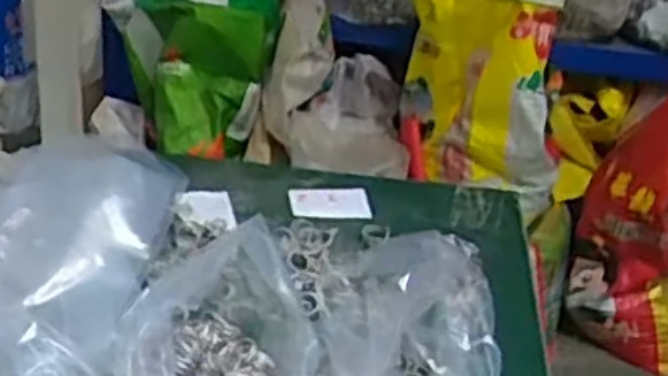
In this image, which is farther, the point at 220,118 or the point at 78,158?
the point at 220,118

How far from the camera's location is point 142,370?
53.8 centimetres

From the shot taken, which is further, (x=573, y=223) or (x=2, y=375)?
(x=573, y=223)

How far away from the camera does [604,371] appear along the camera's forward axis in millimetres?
1878

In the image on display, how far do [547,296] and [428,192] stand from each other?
41.84 inches

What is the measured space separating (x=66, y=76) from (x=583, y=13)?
133.2 centimetres

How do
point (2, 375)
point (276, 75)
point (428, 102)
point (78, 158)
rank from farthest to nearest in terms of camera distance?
point (428, 102)
point (276, 75)
point (78, 158)
point (2, 375)

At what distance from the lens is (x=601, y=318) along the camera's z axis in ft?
6.286

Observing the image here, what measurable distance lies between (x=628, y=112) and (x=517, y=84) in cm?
35.8

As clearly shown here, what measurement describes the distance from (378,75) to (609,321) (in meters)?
0.697

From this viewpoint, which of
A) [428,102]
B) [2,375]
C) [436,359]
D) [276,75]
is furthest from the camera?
[428,102]

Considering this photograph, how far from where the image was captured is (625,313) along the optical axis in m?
1.892

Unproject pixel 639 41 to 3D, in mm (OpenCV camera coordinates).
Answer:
(621, -299, 1890)

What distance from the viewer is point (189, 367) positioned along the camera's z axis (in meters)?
0.563

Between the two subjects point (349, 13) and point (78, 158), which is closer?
point (78, 158)

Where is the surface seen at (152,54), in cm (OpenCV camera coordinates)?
(-37.1, -27.4, 183.7)

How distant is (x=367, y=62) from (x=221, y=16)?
13.01 inches

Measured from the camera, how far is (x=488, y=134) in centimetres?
175.7

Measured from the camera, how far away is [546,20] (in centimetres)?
175.6

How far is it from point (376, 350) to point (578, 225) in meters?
1.323

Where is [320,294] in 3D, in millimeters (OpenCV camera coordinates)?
(-11, 88, 750)

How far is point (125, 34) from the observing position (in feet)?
5.985

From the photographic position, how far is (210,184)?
896mm
